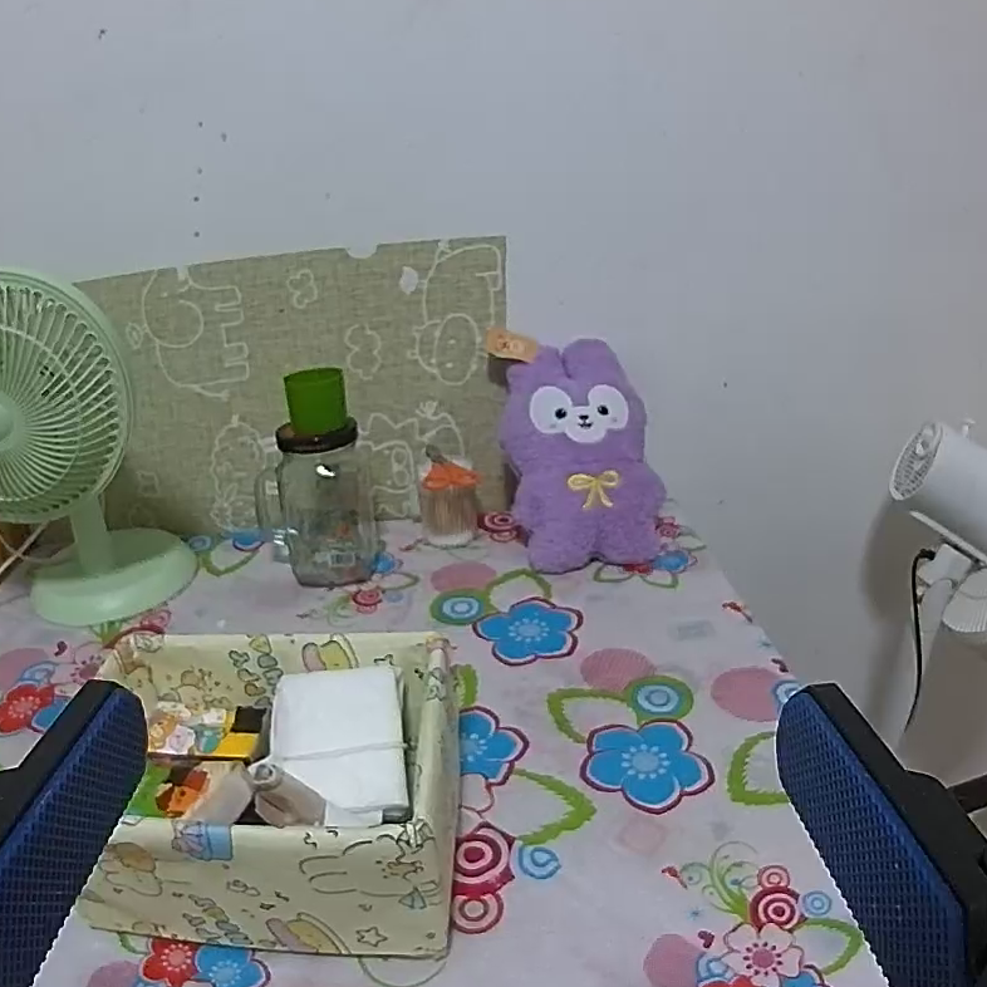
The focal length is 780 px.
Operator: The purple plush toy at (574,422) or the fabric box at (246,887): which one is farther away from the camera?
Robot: The purple plush toy
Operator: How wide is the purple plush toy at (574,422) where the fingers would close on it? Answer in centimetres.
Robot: 11.8 centimetres
